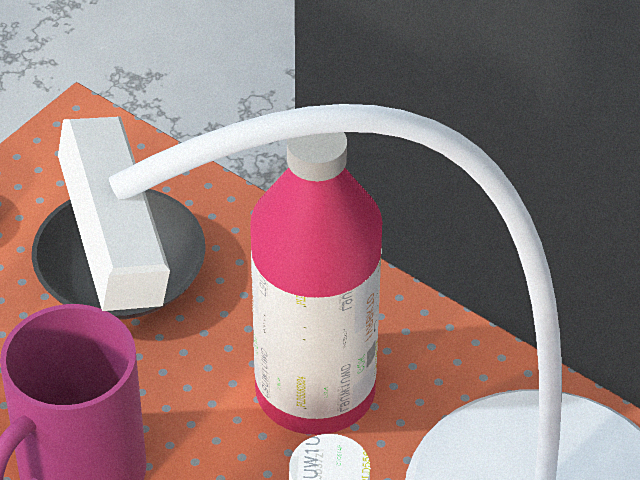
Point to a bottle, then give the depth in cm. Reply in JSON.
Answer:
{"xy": [316, 290], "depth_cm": 108.1}

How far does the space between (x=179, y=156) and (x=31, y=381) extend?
0.32 m

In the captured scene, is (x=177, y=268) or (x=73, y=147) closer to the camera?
(x=73, y=147)

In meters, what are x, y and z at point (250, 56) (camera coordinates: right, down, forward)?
(-0.075, -0.198, 2.277)

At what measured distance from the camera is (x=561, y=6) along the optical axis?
4.567 ft

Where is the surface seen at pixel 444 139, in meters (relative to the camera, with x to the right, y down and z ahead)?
(0.053, -0.042, 0.889)

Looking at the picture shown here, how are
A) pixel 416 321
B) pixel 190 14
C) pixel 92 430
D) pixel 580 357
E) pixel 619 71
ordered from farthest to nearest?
1. pixel 190 14
2. pixel 580 357
3. pixel 619 71
4. pixel 416 321
5. pixel 92 430

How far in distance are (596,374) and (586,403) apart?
0.46 m

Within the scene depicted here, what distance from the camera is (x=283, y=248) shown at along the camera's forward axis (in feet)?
3.51

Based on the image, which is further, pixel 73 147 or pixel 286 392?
pixel 286 392

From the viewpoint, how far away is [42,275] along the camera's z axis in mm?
1218

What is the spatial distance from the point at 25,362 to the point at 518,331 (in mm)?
615

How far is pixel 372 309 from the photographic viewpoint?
1120 mm

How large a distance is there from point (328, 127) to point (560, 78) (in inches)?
23.59

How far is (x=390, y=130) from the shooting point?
2.868 ft

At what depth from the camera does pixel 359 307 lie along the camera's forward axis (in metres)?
1.10

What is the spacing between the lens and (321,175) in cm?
104.5

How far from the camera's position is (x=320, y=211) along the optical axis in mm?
1060
